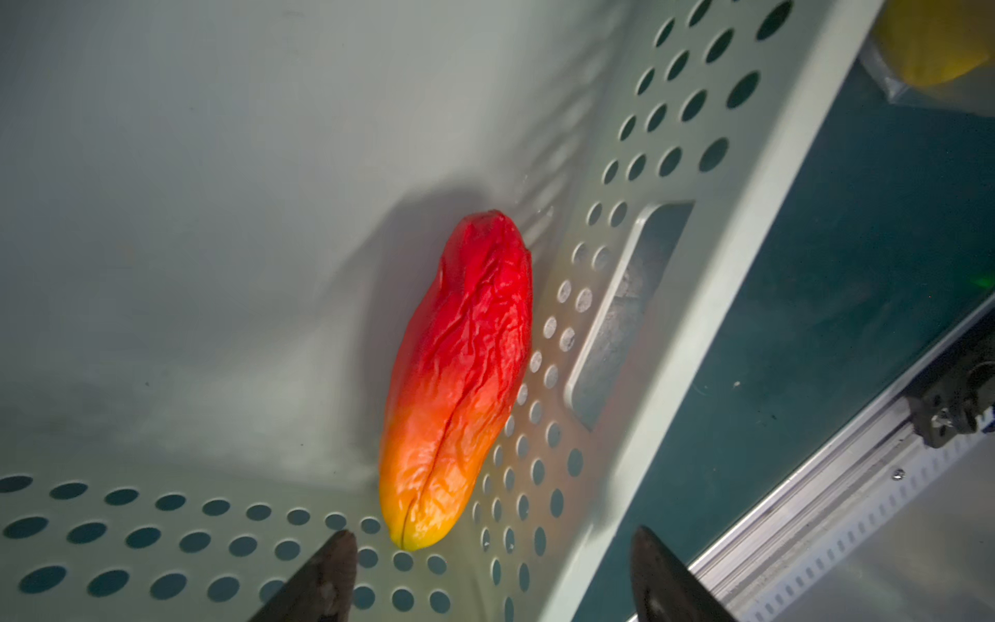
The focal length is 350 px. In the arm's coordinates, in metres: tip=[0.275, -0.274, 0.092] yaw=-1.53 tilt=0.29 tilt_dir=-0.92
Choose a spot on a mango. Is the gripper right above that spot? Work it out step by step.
Mango: pixel (457, 378)
Spot straight below the gripper: (468, 454)
Offset right in the picture ≈ -0.003 m
Offset up in the picture ≈ 0.027 m
Picture right, in the arm's axes = (cos(yaw), sin(yaw)) = (cos(-1.53), sin(-1.53)) = (0.041, -0.999)
Picture up, in the arm's axes = (-sin(yaw), cos(yaw)) = (0.999, 0.041)
Move = offset right * picture right + offset up * picture up = -0.003 * (0.041, -0.999) + 0.027 * (0.999, 0.041) = (0.027, 0.004) m
Goal = tip + move = (0.275, -0.274) + (0.027, 0.004) = (0.302, -0.270) m
Length of the move = sqrt(0.027^2 + 0.004^2) = 0.027 m
Lined up (within 0.02 m)? 0.027 >= 0.02, so no
